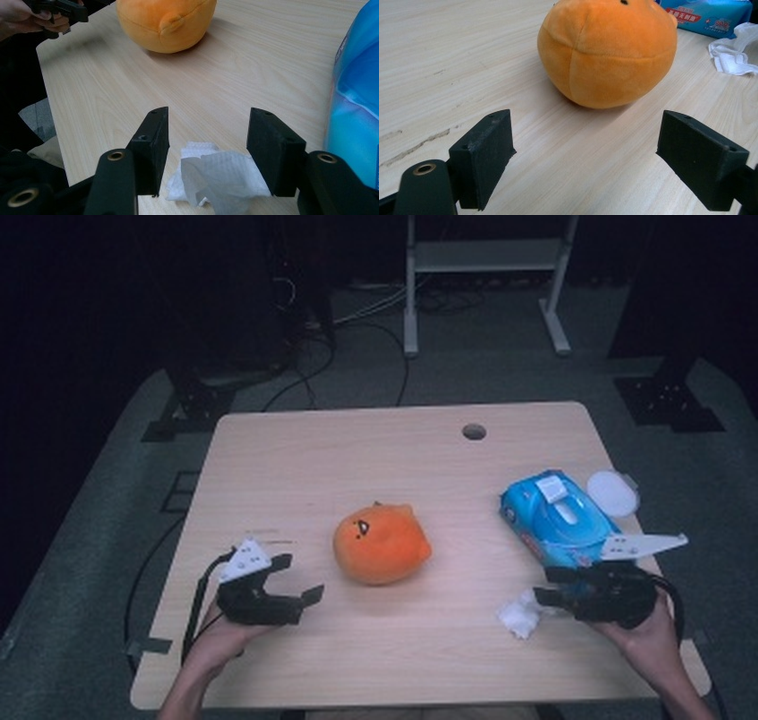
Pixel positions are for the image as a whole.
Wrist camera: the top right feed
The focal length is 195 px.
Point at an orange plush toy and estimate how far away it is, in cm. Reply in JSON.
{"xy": [609, 50], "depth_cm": 13.2}
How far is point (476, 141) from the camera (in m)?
0.067
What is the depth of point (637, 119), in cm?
20.4
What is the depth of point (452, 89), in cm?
20.2
